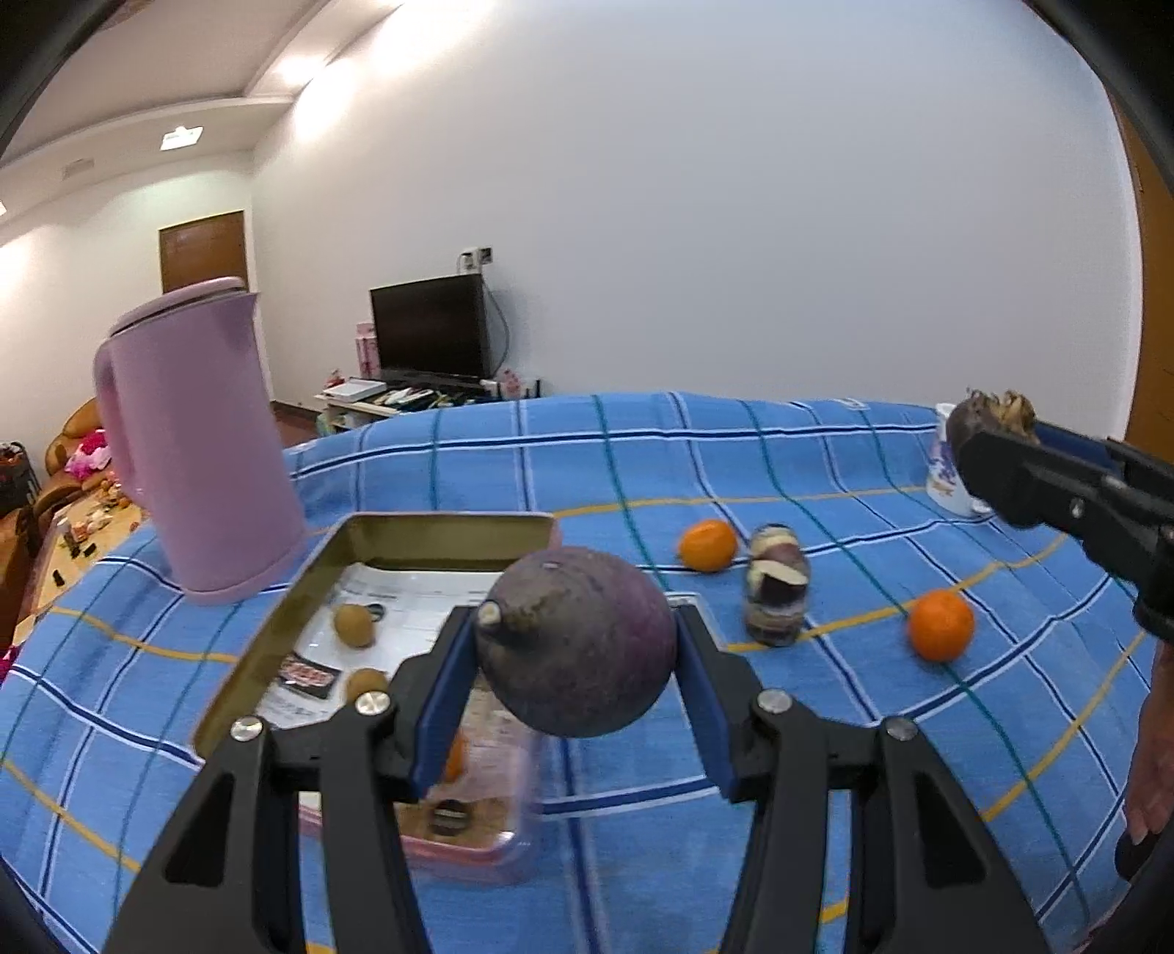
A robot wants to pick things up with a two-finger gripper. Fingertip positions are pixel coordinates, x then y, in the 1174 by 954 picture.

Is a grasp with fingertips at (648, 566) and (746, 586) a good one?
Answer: No

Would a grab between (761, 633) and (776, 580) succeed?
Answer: No

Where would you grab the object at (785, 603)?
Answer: [[726, 578], [823, 597]]

